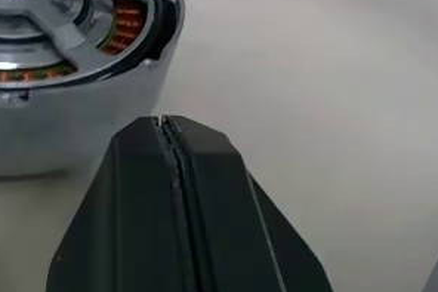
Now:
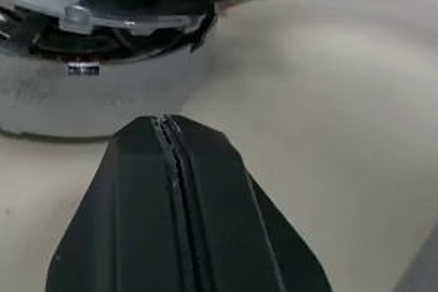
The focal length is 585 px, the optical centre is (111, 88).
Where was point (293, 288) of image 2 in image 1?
on the gripper
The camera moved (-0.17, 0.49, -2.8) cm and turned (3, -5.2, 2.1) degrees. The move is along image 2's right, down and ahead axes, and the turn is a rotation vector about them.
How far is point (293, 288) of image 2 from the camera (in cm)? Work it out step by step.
In image 1: it moves with the camera, so can't triangulate
Estimated depth ≈ 6.2 cm
